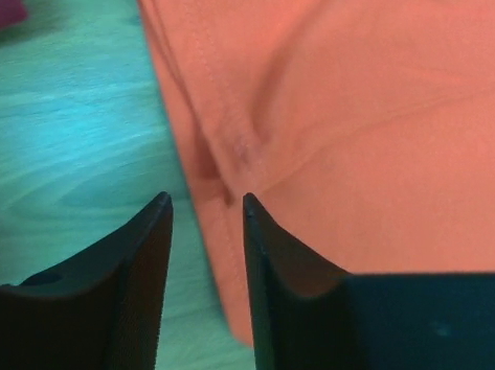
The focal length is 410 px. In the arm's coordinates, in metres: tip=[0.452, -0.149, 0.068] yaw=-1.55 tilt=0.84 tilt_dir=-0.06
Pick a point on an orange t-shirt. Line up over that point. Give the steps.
Orange t-shirt: pixel (356, 60)
Going straight down, the gripper lands at: (200, 187)
Offset right in the picture ≈ 0.073 m
Offset up in the picture ≈ 0.059 m
Picture right, in the arm's axes = (cos(yaw), sin(yaw)) = (cos(-1.55), sin(-1.55)) = (0.021, -1.000)
Picture up, in the arm's axes = (-sin(yaw), cos(yaw)) = (1.000, 0.021)
Move = offset right × picture right + offset up × picture up = 0.073 × (0.021, -1.000) + 0.059 × (1.000, 0.021) = (0.061, -0.072) m
Target = tip + move = (0.452, -0.149) + (0.061, -0.072) = (0.513, -0.221) m
Length of the move = √(0.061² + (-0.072)²) = 0.094 m
Already lined up (within 0.02 m)? 0.094 ≥ 0.02, so no
